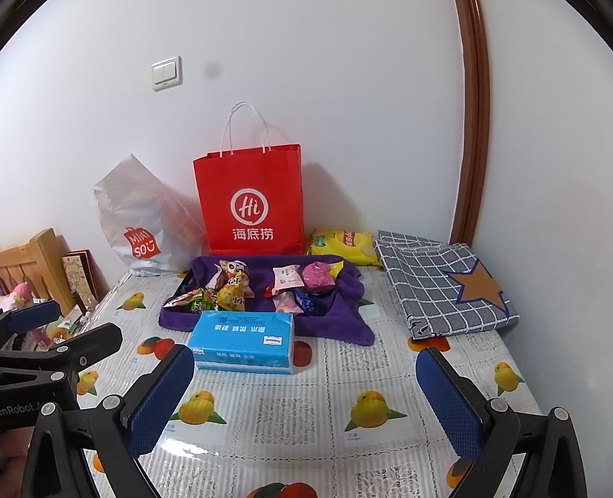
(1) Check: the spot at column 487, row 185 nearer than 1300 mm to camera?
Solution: yes
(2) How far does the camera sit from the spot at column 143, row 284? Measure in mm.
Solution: 573 mm
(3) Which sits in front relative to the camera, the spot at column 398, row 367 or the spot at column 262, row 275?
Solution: the spot at column 398, row 367
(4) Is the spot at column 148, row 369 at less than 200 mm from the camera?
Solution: no
